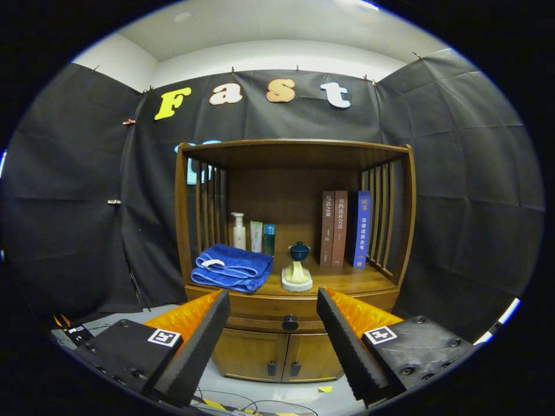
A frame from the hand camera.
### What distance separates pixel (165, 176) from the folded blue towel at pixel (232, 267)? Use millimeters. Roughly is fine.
979mm

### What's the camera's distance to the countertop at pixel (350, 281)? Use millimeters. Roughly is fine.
442mm

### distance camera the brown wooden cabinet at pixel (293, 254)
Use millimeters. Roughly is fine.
631mm

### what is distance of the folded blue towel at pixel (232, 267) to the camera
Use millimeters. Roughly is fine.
439mm

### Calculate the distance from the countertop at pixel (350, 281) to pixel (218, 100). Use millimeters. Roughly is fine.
1397mm

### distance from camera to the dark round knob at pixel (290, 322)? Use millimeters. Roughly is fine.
357mm

